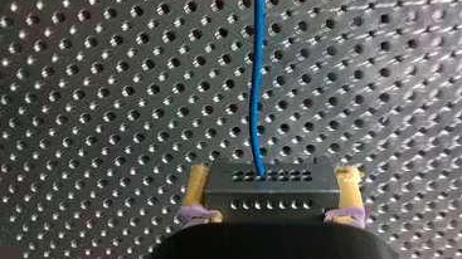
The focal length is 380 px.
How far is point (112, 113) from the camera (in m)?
0.304
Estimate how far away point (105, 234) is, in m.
0.345
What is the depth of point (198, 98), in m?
0.293
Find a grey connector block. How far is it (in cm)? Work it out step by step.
Position in the image: (290, 195)
Opposite edges: (205, 190), (339, 189)
Size in the image = √((339 - 205)² + (190 - 189)²) = 134 px
Actual size ≈ 3.5 cm
Distance from the camera = focal length · actual size / size in the image = 380 · 3.5 / 134 = 9.9 cm
